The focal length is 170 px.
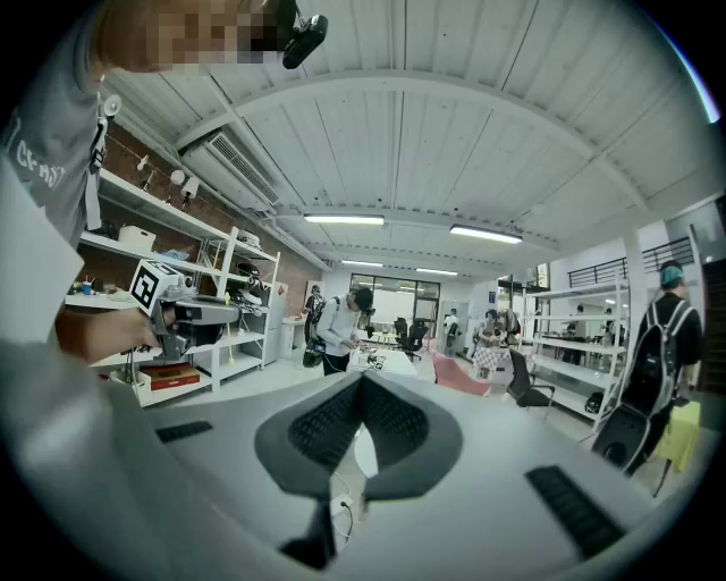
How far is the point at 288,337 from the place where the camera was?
3276 mm

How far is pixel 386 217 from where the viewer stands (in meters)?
2.373

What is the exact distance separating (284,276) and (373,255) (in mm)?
2227

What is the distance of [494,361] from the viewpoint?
2167 millimetres

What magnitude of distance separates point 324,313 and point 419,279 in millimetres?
3846

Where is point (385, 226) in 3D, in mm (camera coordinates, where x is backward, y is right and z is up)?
(-3030, 415, 1173)

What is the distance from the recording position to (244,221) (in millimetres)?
2405

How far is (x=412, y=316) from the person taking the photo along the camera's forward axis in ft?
15.487

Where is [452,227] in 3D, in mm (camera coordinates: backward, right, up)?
(-2059, 1188, 833)

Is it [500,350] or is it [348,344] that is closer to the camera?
[348,344]

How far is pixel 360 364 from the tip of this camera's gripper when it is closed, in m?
1.348

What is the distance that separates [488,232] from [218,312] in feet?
8.798

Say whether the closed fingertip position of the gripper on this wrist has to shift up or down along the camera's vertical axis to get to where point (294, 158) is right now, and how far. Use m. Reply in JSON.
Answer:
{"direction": "up", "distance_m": 1.530}

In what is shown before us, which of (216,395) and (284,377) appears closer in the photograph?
(216,395)

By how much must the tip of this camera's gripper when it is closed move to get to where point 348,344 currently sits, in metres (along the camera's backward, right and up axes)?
(-1.351, -0.112, -0.420)

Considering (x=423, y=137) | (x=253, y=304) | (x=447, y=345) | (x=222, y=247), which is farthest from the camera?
(x=447, y=345)

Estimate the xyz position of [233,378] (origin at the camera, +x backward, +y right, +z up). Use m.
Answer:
(-1.846, -1.743, -1.190)

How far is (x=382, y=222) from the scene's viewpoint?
220.8 cm

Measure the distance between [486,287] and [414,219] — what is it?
13.451ft

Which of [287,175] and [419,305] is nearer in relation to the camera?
[287,175]

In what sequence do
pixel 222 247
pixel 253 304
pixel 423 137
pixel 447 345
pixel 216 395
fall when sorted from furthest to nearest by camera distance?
pixel 447 345 → pixel 253 304 → pixel 222 247 → pixel 216 395 → pixel 423 137

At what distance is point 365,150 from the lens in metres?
1.427

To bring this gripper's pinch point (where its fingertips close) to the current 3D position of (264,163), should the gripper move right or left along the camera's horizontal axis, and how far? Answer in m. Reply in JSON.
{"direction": "left", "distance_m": 1.160}

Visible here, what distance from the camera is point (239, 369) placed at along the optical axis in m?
1.879

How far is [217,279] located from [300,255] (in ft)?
9.686

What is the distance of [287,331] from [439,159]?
363.1 cm

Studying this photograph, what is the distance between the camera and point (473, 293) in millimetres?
4790
